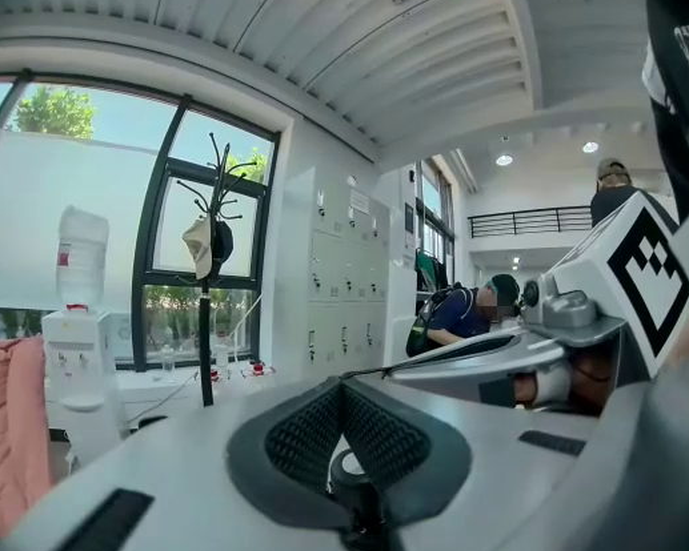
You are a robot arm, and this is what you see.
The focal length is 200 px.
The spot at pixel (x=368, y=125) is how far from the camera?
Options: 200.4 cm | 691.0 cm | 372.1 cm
200.4 cm
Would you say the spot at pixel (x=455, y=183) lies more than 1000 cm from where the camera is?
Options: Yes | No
No
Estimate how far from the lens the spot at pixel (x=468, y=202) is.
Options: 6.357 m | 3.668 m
6.357 m
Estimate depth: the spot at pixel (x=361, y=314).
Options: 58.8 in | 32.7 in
58.8 in
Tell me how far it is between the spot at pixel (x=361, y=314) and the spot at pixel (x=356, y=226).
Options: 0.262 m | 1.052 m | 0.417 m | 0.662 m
0.662 m
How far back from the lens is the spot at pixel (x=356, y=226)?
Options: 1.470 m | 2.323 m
1.470 m
